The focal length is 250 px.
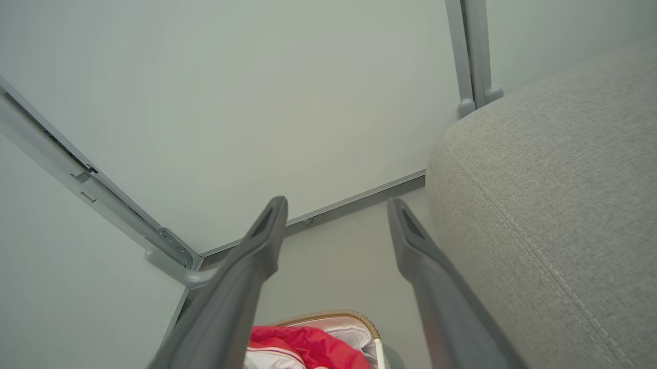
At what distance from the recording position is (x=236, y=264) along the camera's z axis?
0.247 feet

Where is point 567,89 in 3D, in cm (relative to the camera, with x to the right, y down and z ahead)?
(29.7, -11.8, 29.8)

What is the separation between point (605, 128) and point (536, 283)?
0.169 metres

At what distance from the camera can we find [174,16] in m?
0.496

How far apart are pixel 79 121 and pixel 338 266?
76.9cm

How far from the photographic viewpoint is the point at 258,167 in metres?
0.712

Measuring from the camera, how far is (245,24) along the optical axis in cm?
51.7

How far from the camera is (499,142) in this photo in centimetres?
29.9

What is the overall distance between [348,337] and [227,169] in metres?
0.523

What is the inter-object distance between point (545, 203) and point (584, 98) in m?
0.159

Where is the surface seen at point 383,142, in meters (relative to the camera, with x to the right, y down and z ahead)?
(0.151, -0.114, 0.685)

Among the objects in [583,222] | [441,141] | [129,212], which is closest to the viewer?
[583,222]

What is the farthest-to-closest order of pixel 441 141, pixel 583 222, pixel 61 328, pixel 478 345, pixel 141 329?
pixel 141 329 → pixel 61 328 → pixel 441 141 → pixel 583 222 → pixel 478 345

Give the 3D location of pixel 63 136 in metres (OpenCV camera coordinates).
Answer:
(-0.688, -0.124, 0.620)

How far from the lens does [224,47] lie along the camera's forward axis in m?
0.538

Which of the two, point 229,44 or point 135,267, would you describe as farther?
point 135,267

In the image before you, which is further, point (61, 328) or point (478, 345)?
point (61, 328)

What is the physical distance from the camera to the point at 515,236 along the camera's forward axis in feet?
0.753

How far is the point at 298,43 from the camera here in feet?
1.787

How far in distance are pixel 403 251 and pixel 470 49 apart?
2.171ft

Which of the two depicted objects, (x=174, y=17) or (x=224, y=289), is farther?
(x=174, y=17)

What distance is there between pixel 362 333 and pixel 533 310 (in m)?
0.292

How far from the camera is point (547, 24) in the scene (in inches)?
21.15
